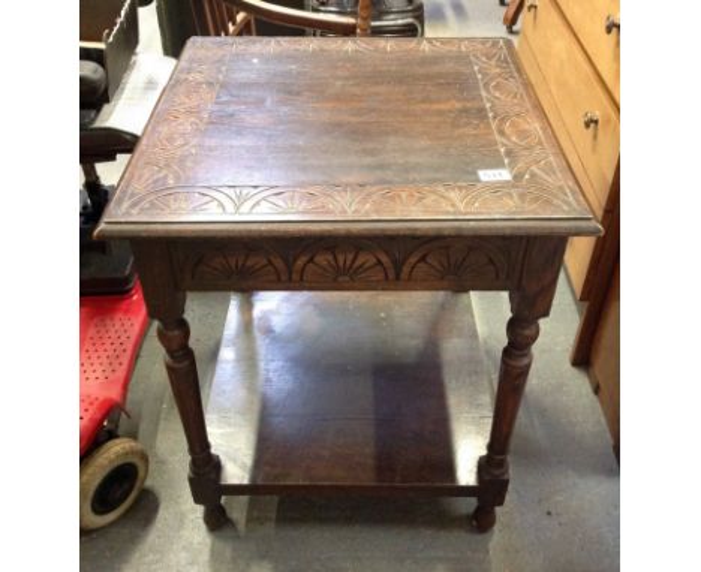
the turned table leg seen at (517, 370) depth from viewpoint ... 52.8 in
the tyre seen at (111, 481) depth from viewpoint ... 61.0 in
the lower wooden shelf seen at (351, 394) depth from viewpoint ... 65.5 in
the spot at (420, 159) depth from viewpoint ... 50.0 in
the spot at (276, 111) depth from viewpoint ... 54.0 in
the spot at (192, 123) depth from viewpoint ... 52.8 in
